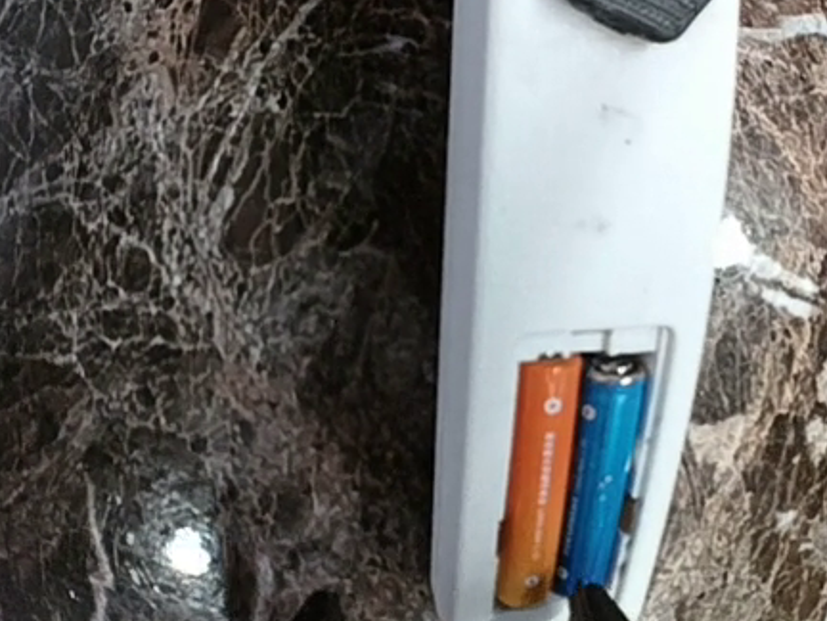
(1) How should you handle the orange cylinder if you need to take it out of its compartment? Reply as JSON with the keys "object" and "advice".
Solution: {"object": "orange battery", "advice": "Hold the casing steady, lift one end of the battery gently, and avoid puncturing or crushing it."}
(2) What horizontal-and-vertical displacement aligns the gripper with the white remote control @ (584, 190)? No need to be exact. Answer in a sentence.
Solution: For the TCP to aim directly at the white remote control @ (584, 190), the required in-plane correction is 0.01 m right and 0.06 m up.
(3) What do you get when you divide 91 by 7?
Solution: Dividing 91 by 7 gives 13.
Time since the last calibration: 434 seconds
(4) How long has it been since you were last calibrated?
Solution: 434 seconds
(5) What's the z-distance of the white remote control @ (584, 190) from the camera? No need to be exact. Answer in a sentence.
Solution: Looking through the camera, the white remote control @ (584, 190) is about 0.08 m away.
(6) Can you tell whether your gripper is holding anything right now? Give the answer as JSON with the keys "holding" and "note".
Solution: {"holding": "unclear", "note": "Only small dark tips show at the bottom edge, and nothing is plainly gripped between them."}
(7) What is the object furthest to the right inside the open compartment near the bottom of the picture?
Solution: It is a blue battery.
